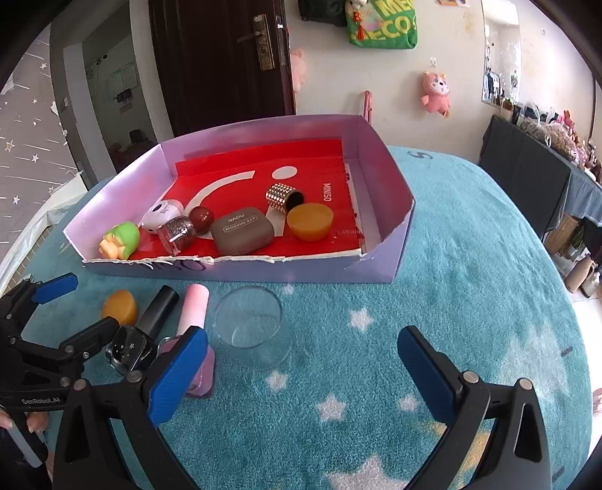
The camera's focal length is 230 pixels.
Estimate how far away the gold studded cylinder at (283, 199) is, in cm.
20.4
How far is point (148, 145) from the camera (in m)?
2.923
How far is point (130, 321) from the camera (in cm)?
13.7
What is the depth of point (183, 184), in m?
0.296
